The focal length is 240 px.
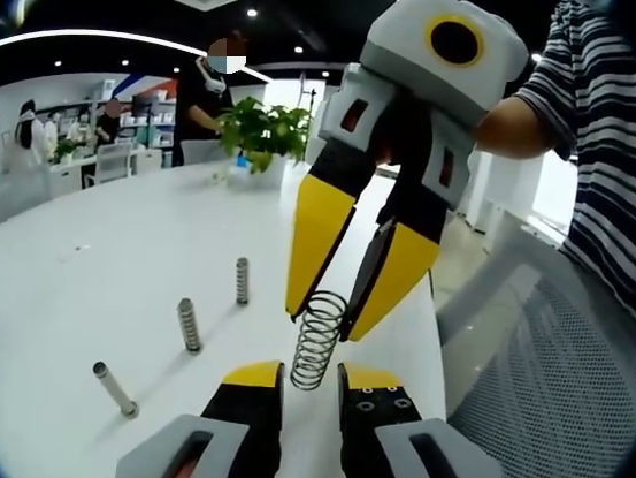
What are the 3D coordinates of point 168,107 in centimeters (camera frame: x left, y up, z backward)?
(273.7, 245.4, -337.7)

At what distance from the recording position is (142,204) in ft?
1.764

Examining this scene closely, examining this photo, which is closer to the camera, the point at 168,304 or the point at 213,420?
the point at 213,420

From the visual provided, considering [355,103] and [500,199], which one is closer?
[355,103]

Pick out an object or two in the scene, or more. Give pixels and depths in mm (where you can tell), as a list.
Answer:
- bare pin [115,388]
- potted plant [265,130]: 758 mm
- spring [319,338]

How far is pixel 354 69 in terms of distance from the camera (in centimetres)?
10.9

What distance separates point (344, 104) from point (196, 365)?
8.82 inches

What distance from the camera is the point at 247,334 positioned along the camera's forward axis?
8.82 inches

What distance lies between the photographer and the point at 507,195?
3545mm

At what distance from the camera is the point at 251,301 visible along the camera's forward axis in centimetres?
27.5

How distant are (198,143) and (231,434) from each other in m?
1.469

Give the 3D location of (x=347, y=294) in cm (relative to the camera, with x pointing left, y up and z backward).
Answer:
(-4.0, -7.4, -32.0)

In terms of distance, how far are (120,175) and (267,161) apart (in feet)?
8.174

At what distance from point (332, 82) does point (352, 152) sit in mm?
5607

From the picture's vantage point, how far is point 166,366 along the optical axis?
162 mm

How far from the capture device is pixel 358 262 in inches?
16.18

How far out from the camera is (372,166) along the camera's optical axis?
96mm

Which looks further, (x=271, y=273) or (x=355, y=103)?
(x=271, y=273)
